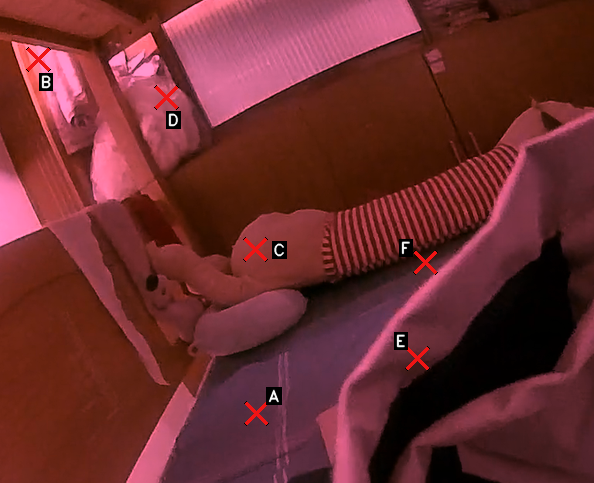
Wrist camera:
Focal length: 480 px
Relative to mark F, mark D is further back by 341 mm.
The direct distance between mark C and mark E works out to 1046 mm.
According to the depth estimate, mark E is 83 mm from the camera.
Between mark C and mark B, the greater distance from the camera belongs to mark B.
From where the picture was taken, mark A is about 743 mm away.
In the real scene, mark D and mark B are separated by 527 mm, point to point.
